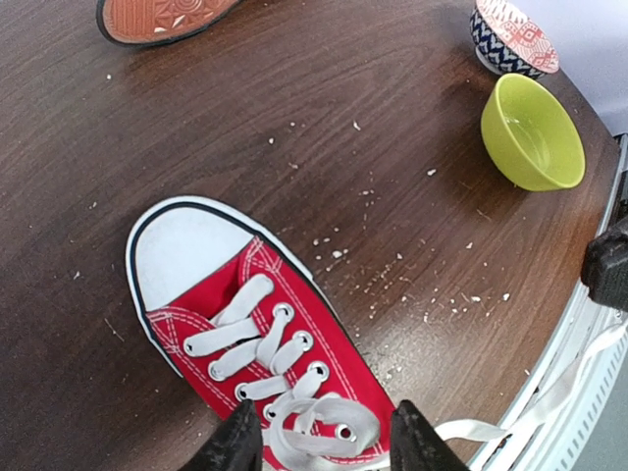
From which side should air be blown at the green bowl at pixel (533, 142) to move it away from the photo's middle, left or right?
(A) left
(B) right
A
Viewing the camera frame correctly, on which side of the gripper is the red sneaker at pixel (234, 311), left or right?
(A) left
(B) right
A
